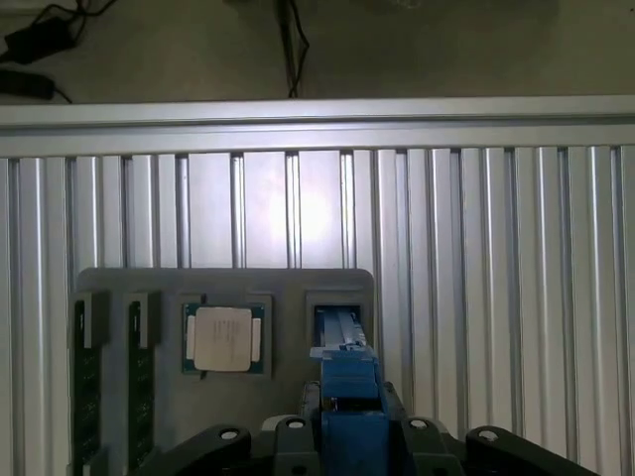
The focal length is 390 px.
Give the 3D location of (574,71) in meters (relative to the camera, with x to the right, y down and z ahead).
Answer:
(0.764, -0.506, 1.142)

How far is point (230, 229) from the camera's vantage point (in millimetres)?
275

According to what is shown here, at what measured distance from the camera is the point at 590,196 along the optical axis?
0.285m

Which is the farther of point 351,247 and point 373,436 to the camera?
point 351,247

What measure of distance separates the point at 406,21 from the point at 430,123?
1.035m

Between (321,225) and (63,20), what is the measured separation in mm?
1263

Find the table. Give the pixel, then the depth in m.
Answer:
(476,249), 0.280 m

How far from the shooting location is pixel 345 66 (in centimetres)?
112.2

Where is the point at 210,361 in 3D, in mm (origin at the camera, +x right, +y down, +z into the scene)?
(-70, 78, 256)

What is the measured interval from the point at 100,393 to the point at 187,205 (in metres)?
0.142

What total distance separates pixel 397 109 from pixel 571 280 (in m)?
0.177

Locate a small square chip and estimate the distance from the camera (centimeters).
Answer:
[225,338], 25.6 centimeters

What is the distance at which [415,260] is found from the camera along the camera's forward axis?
0.278 meters

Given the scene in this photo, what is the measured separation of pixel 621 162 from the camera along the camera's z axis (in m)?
0.285

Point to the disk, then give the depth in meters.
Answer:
(346, 385), 0.112 meters

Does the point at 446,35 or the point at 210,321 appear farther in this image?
the point at 446,35

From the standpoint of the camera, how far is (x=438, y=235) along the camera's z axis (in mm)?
279

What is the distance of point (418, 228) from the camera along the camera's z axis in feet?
0.915

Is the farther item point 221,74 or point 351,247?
point 221,74

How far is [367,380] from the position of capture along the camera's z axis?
11.4cm
